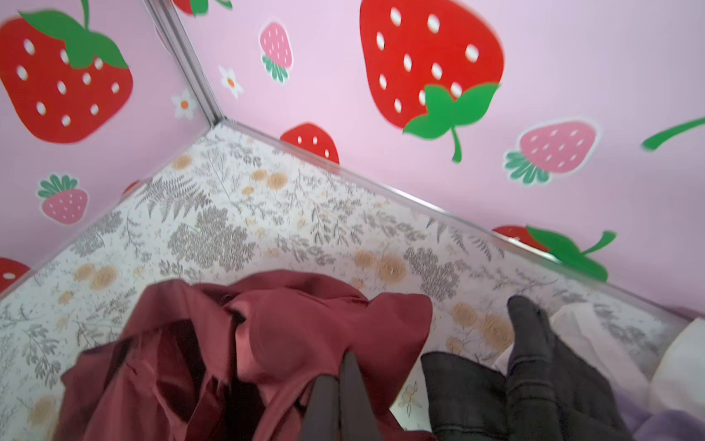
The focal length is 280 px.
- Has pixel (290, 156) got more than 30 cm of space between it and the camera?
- yes
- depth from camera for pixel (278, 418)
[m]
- approx. 0.095 m
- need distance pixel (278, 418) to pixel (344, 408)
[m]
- approx. 0.039 m
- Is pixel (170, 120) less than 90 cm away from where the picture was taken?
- yes
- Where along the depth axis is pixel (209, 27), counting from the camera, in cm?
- approx. 47.2 cm
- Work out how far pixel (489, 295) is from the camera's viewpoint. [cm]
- approx. 37.9 cm
